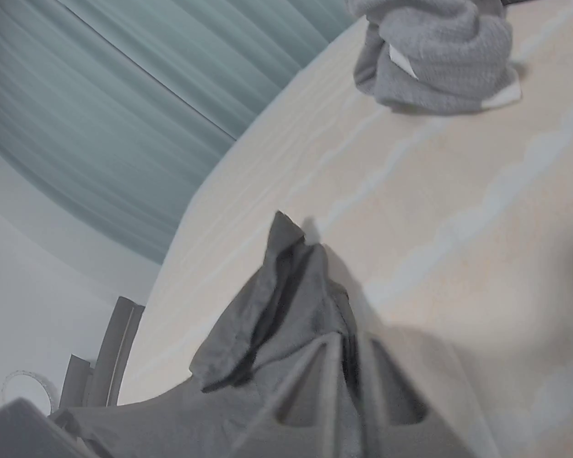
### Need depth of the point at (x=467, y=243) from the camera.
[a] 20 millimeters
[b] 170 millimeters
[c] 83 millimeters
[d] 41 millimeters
[c]

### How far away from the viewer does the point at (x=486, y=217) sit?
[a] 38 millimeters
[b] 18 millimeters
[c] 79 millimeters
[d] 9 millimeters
[c]

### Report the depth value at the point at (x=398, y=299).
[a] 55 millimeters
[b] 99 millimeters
[b]

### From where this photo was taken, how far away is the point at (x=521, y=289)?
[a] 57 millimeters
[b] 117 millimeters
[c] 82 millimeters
[a]

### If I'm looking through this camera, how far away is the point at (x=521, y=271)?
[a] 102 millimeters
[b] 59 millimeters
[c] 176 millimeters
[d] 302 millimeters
[b]

